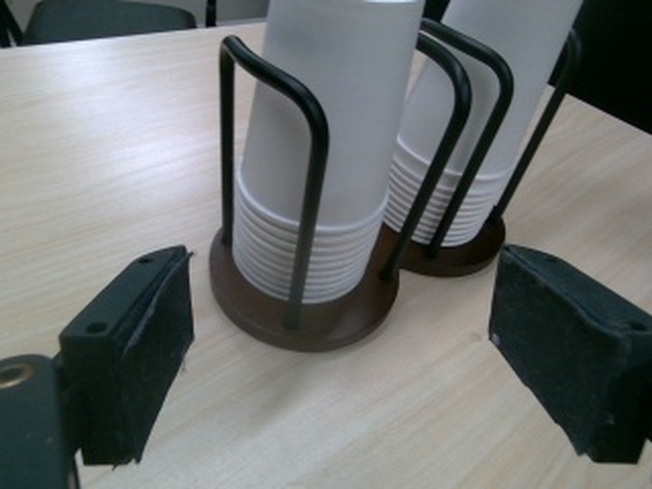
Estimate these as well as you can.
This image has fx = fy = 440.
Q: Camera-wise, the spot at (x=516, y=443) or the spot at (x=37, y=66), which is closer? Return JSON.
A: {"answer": "spot at (x=516, y=443)"}
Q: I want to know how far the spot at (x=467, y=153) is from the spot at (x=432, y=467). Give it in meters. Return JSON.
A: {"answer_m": 0.153}
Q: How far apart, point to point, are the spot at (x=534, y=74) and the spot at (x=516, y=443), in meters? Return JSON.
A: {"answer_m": 0.173}
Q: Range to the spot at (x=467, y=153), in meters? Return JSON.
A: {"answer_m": 0.236}
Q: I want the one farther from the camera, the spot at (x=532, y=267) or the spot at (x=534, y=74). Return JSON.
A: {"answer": "spot at (x=534, y=74)"}
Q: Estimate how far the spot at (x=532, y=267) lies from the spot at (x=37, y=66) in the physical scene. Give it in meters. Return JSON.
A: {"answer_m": 0.443}
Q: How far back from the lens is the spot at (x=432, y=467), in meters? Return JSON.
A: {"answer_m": 0.191}
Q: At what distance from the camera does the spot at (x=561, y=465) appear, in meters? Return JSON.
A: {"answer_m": 0.203}
